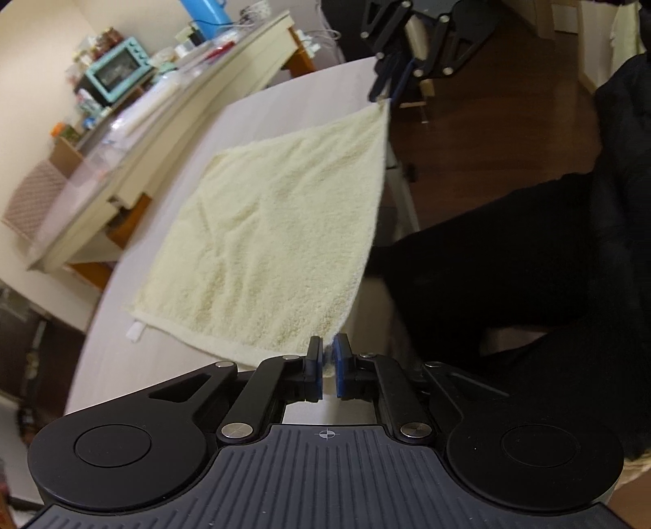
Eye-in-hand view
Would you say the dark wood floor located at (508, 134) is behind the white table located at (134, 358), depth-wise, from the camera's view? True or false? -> true
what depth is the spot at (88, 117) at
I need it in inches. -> 50.8 in
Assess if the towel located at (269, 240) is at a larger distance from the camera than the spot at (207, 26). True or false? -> false
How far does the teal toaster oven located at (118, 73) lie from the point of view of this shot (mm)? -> 1268 mm
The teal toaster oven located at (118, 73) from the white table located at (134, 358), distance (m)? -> 1.975 m
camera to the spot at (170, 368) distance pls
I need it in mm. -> 231 mm
